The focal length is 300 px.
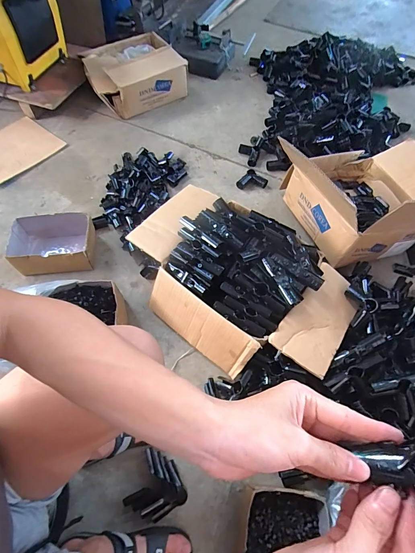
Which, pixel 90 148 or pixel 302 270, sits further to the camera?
pixel 90 148

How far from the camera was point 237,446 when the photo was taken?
0.225m

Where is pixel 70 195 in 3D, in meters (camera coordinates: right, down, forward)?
(-0.473, -0.277, 1.037)

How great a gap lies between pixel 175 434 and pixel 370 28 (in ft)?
7.654

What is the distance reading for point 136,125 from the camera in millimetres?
1226

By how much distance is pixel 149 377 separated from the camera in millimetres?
260

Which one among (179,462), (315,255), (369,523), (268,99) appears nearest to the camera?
(369,523)

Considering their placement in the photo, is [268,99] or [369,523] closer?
[369,523]

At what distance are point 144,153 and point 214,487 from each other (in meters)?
1.002

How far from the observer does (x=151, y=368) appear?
268mm

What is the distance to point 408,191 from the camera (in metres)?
0.906

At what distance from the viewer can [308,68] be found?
1.318 meters

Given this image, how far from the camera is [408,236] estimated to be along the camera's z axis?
32.82 inches

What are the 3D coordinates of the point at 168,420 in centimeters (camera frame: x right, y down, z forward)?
(-3.2, 11.7, 24.4)

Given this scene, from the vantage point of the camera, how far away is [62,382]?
27.5 cm

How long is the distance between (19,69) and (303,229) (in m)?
1.221

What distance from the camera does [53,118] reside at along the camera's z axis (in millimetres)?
1245

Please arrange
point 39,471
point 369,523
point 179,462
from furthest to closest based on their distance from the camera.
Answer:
point 179,462, point 39,471, point 369,523

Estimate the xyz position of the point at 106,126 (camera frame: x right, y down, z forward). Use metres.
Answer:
(-0.407, -0.607, 1.217)

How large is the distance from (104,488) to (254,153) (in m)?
1.098

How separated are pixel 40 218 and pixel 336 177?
3.122 ft

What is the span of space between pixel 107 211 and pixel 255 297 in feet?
1.918
